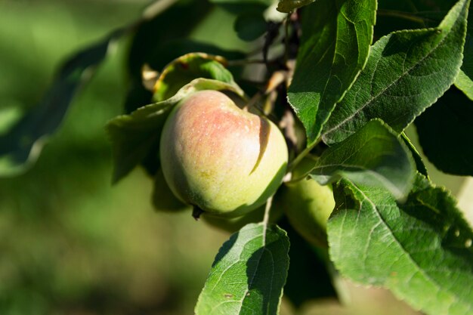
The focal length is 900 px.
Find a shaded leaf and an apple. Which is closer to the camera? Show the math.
Shaded leaf: pixel (369, 160), depth ≈ 35.8 cm
Apple: pixel (221, 155), depth ≈ 41.1 cm
Depths: 35.8 < 41.1
Closer to the camera: shaded leaf
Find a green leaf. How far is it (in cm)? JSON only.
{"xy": [149, 127], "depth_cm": 45.5}
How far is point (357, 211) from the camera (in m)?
0.39
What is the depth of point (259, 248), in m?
0.43
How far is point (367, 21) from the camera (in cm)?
38.2
